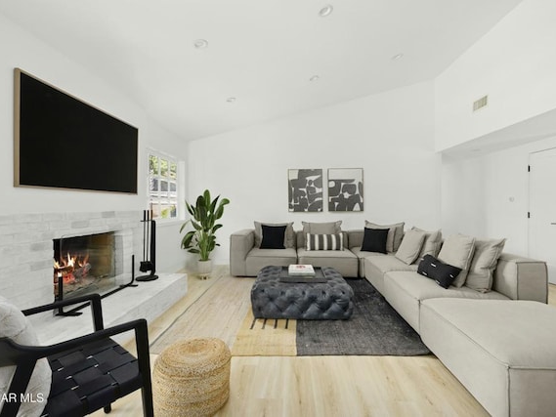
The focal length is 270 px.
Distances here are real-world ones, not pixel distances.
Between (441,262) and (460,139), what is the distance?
8.74 ft

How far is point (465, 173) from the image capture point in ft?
18.5

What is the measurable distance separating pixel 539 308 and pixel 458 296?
1.72 ft

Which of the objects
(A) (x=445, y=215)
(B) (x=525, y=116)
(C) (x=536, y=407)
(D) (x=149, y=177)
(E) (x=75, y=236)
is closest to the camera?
(C) (x=536, y=407)

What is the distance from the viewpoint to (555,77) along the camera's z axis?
2.62 meters

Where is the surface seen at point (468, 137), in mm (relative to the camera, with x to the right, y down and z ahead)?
(2908, -1085, 4014)

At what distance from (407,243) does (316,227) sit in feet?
5.23

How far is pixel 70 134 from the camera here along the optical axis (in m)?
2.39

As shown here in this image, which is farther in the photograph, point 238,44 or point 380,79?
point 380,79

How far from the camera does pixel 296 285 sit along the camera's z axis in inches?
107

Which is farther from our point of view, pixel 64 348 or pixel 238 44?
pixel 238 44

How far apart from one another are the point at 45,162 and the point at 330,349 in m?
2.68

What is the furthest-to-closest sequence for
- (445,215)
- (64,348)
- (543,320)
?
(445,215), (543,320), (64,348)

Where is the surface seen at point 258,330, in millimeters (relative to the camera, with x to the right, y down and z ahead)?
(-175, 1117, 2467)

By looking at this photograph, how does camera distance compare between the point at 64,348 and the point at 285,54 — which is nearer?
the point at 64,348

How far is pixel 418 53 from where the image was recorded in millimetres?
3826

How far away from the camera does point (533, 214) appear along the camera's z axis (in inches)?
164

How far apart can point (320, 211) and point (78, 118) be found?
3833 millimetres

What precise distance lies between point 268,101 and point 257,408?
390 cm

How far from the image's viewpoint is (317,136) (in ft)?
16.9

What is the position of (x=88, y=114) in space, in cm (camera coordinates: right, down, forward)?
(-178, -88, 259)

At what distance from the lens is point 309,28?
2685 mm

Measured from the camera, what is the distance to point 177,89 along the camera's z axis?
3.22 m
